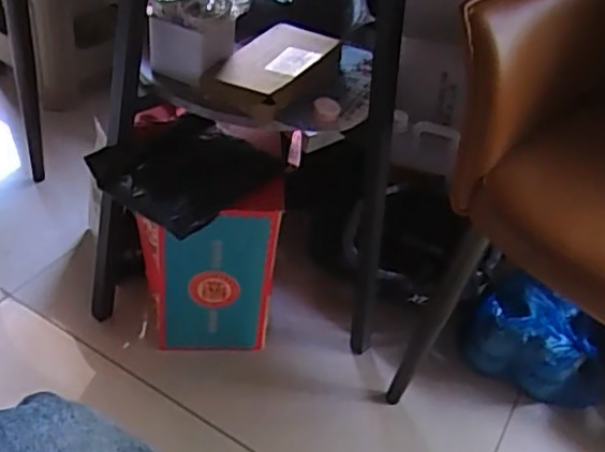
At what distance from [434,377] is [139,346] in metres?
0.464

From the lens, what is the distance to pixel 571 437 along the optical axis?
1022mm

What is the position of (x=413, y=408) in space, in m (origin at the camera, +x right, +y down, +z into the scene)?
(0.167, 0.275, 1.014)

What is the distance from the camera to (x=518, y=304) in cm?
106.1

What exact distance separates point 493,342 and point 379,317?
181 mm

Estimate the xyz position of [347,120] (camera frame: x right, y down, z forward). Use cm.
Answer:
(5.7, -13.5, 85.2)

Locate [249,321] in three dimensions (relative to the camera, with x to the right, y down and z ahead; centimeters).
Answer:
(-8.0, 14.3, 100.6)

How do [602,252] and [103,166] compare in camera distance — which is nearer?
[602,252]

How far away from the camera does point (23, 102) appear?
1.478m

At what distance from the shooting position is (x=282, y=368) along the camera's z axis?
103.6cm

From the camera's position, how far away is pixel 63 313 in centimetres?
108.8

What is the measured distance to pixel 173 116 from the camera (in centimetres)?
103.0

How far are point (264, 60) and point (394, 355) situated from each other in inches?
20.33

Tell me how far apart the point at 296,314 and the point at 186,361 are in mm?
201

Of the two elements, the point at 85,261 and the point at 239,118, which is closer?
the point at 239,118

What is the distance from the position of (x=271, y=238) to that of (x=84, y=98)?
0.796 m

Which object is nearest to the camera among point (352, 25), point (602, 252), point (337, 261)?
point (602, 252)

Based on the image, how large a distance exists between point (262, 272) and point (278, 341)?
18.3 cm

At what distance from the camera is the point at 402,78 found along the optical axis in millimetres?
1108

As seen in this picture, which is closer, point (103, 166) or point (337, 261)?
point (103, 166)

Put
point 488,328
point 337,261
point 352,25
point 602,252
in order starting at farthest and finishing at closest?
point 337,261 → point 488,328 → point 352,25 → point 602,252

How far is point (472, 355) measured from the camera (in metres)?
1.062

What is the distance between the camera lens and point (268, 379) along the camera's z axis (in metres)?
1.016
